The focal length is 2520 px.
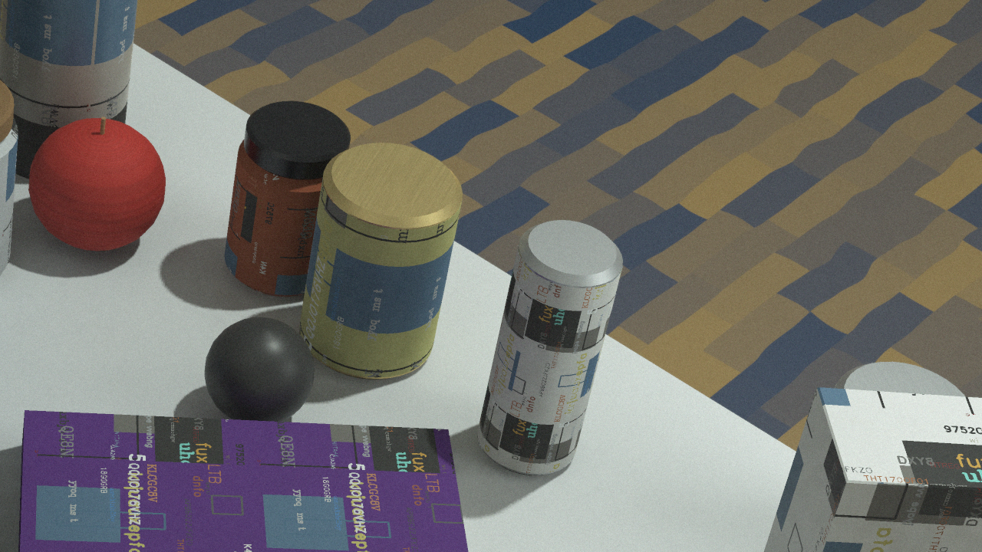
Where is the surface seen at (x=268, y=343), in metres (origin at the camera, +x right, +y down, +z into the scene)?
(-0.113, 0.034, 1.281)

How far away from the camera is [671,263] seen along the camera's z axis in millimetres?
2720

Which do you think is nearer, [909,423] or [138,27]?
[909,423]

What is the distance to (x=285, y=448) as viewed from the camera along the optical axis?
1267mm

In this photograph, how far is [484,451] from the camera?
1321 millimetres

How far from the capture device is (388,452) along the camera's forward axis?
127.8cm

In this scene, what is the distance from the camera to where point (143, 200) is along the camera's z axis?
54.18 inches

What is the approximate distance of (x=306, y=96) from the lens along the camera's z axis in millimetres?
2856

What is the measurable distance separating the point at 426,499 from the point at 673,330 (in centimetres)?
139.2

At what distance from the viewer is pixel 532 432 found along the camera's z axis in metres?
1.30

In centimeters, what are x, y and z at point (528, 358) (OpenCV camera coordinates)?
(1.9, 4.2, 127.0)

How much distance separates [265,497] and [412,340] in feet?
0.49

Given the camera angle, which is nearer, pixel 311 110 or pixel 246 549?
pixel 246 549

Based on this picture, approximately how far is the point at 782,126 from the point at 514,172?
0.37 metres

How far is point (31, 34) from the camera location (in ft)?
4.57

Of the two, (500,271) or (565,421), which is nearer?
(565,421)

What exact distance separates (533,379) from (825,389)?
235 mm
